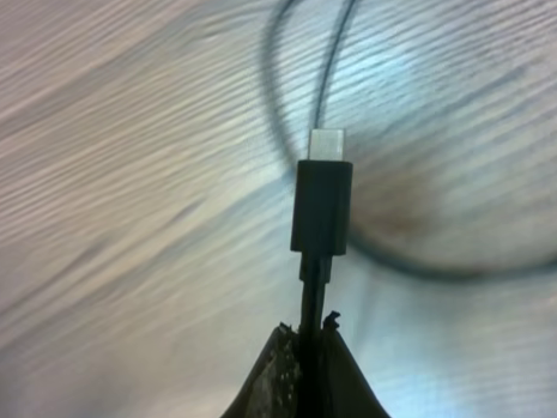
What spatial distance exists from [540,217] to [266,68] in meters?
0.168

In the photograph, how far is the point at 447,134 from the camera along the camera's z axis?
19.7cm

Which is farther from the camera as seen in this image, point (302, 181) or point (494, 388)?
point (494, 388)

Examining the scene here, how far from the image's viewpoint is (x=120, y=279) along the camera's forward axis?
26.0 cm

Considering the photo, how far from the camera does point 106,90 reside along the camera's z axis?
9.43 inches

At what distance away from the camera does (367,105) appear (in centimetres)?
20.5

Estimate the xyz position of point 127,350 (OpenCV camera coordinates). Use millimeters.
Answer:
(-99, 94, 268)

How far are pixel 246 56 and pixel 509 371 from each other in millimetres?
233

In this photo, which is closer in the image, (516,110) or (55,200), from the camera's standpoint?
(516,110)

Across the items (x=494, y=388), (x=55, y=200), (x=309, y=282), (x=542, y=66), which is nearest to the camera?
(x=309, y=282)

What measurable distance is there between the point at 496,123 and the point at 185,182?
0.579 feet

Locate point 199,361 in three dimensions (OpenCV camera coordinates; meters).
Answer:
(-0.050, 0.098, 0.257)

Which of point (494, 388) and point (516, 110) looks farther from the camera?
point (494, 388)

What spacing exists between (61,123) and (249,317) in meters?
0.166

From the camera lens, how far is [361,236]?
217mm

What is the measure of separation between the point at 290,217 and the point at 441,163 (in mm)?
89

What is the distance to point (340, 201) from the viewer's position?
8.4 centimetres

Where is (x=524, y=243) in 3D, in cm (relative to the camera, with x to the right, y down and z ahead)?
(13.2, 1.9, 19.7)

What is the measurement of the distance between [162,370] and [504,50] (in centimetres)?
27.8

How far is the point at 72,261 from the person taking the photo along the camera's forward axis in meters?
0.266

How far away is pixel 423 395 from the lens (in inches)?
8.87

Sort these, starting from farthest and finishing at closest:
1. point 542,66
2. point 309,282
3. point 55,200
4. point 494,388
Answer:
point 55,200, point 494,388, point 542,66, point 309,282

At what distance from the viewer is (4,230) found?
0.274 meters
